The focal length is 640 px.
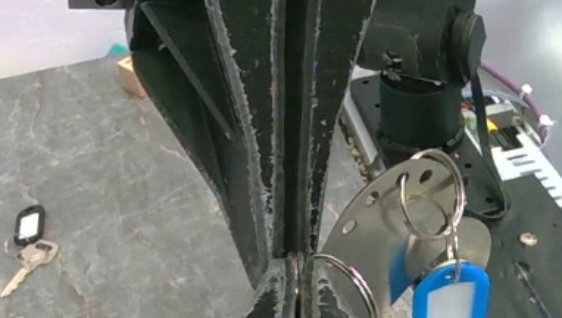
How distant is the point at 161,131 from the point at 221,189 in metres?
0.417

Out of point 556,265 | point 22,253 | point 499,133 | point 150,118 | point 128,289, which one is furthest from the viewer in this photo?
point 150,118

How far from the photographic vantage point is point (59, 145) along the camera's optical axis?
1.916 ft

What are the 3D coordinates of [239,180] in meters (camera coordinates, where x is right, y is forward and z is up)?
(-0.010, 0.160, -0.005)

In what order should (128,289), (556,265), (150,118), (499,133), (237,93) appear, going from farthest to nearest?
(150,118) → (499,133) → (128,289) → (556,265) → (237,93)

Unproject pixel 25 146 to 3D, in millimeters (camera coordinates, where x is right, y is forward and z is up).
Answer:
(-231, 589, 11)

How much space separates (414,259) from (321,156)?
1.55 inches

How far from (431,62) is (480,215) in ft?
0.355

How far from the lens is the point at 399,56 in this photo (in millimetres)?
419

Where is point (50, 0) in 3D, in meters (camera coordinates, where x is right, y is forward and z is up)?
(-0.247, 0.704, 0.169)

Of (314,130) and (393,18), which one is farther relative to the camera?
(393,18)

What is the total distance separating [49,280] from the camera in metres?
0.451

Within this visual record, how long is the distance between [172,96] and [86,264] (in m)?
0.313

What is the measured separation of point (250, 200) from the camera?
154 mm

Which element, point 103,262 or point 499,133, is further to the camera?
point 499,133

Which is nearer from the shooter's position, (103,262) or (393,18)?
(393,18)

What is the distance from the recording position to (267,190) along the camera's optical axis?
147mm

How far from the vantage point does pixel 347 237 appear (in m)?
0.155

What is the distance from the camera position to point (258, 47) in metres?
0.139

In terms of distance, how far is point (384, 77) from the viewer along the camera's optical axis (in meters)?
0.469

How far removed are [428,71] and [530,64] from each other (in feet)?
0.700

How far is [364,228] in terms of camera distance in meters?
0.157
